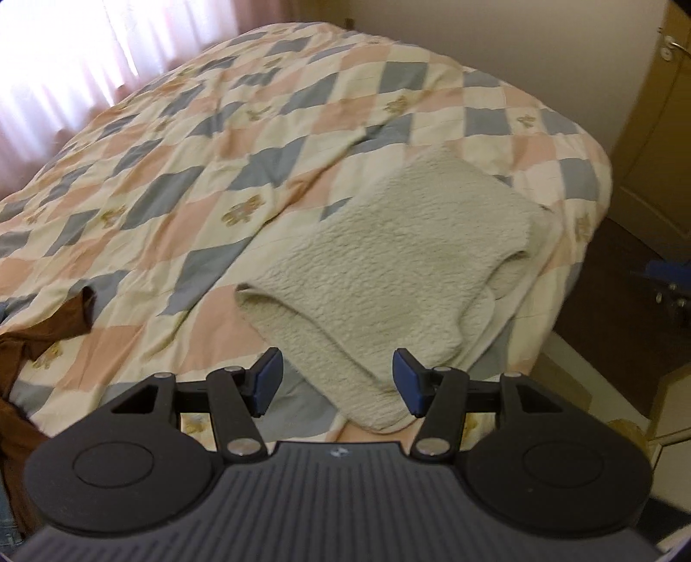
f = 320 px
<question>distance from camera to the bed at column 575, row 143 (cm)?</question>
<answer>62.2 cm</answer>
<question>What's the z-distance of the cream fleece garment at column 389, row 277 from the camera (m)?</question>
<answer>0.427 m</answer>
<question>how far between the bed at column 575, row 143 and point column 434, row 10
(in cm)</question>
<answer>144.1 cm</answer>
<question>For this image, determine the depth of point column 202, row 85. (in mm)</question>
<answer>854 mm</answer>
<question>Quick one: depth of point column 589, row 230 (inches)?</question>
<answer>19.6 in</answer>
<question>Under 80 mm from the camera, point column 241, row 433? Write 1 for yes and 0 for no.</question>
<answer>1</answer>
